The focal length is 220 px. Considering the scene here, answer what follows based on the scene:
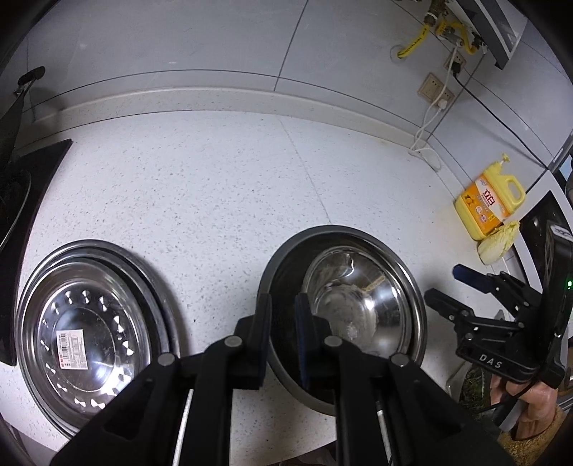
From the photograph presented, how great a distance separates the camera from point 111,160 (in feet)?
0.810

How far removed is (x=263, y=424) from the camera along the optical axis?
0.147m

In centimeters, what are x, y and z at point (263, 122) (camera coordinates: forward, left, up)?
(40.4, 4.3, 24.4)

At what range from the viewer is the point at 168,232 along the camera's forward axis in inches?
8.74

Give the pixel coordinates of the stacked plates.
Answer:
[90, 337]

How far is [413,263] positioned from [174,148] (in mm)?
428

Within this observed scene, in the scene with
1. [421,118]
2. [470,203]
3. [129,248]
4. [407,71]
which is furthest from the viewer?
[421,118]

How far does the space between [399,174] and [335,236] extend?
38.5 cm

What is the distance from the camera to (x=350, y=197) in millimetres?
349

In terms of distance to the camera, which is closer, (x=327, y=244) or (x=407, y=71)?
(x=327, y=244)

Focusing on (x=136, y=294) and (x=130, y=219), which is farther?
(x=130, y=219)

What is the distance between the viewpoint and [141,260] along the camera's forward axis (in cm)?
19.4

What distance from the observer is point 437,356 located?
0.233 meters

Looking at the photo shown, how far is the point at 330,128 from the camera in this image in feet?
1.586

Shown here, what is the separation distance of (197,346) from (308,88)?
1.710ft

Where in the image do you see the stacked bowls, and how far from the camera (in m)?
[344,308], 0.217 m

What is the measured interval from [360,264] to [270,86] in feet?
1.349

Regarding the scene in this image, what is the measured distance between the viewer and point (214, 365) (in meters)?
0.063

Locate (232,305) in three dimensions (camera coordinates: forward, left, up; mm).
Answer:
(203, 49, -63)
